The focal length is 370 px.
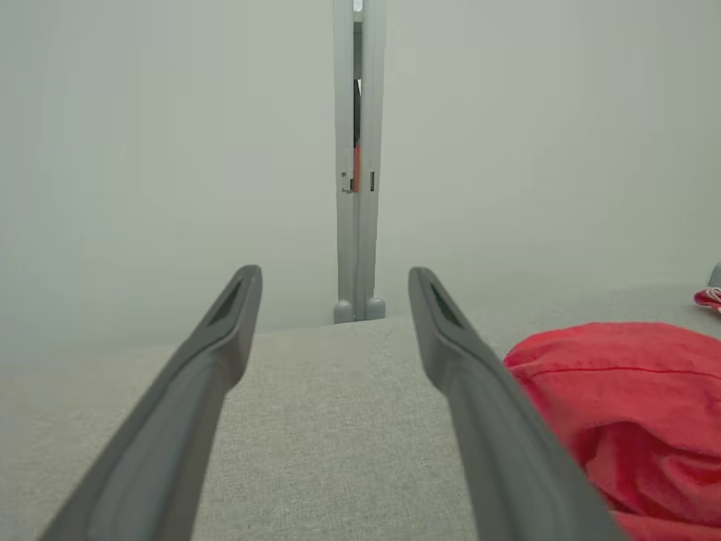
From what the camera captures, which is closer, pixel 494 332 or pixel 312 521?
pixel 312 521

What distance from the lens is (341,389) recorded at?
33.7 centimetres

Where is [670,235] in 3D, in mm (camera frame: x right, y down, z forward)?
(727, -83, 915)

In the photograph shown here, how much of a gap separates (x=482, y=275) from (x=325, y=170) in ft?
1.354

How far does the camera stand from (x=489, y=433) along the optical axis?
67 mm

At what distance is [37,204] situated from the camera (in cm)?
53.2

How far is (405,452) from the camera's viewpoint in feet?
0.915

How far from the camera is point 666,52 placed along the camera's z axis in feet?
2.347

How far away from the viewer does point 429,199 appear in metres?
0.712

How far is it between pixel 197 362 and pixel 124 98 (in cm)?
61.7

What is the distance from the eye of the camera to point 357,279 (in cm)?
74.9

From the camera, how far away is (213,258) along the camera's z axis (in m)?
0.650

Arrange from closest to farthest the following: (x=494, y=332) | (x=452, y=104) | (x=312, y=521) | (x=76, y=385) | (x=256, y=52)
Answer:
1. (x=312, y=521)
2. (x=76, y=385)
3. (x=494, y=332)
4. (x=256, y=52)
5. (x=452, y=104)

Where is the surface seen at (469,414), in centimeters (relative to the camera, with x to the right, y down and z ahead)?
(2.0, 2.7, 7.2)

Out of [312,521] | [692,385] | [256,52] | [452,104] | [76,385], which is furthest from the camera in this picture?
[452,104]

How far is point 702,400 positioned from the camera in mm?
202

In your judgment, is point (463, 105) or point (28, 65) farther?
point (463, 105)

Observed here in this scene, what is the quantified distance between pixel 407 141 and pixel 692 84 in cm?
61.1

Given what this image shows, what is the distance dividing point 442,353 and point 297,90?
0.591 meters

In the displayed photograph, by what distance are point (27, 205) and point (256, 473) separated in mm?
601

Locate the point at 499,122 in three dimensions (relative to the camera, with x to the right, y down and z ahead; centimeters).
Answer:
(25.1, -27.1, 68.4)

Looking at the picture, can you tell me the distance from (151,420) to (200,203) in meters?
0.613

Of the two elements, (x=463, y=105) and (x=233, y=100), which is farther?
(x=463, y=105)
